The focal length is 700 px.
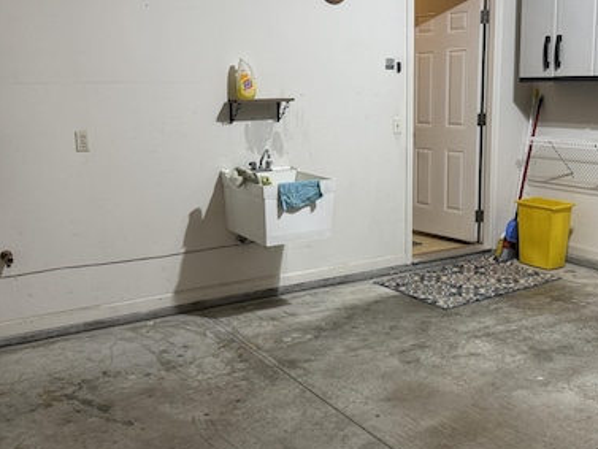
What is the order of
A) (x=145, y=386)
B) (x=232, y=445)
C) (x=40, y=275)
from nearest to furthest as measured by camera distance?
(x=232, y=445)
(x=145, y=386)
(x=40, y=275)

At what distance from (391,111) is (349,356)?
2017 mm

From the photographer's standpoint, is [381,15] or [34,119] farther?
[381,15]

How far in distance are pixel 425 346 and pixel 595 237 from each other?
2192 millimetres

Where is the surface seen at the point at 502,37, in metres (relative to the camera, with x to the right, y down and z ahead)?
(1.57, -1.45, 5.32)

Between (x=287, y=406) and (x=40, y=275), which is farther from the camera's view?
(x=40, y=275)

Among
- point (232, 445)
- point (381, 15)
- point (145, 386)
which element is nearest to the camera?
point (232, 445)

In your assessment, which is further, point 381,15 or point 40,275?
point 381,15

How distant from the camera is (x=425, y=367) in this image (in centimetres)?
349

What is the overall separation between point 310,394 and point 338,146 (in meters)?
2.06

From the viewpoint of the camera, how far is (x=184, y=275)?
444cm

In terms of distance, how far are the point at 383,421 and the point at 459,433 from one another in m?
0.32

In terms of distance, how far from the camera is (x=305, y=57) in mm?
4574

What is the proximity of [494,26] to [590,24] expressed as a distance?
83 centimetres

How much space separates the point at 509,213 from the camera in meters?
5.66

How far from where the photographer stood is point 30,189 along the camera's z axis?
3930mm

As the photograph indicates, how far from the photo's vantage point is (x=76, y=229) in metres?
4.07

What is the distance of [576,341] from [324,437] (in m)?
1.69

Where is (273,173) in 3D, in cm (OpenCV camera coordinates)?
(-16, -32, 440)

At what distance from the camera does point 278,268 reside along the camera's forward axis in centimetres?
474

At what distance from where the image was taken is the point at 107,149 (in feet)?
13.4

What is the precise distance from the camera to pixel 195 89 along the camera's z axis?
4264 millimetres

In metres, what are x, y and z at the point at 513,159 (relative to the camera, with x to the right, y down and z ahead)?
(1.74, -0.53, 5.60)
